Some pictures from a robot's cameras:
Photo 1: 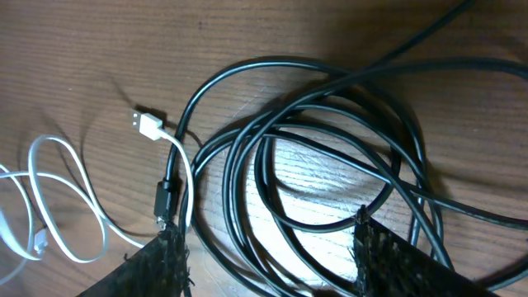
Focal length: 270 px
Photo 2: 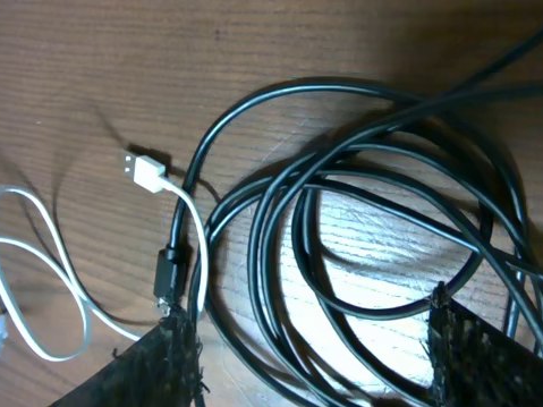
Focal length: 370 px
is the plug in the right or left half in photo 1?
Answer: left
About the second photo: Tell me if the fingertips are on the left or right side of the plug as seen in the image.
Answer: right
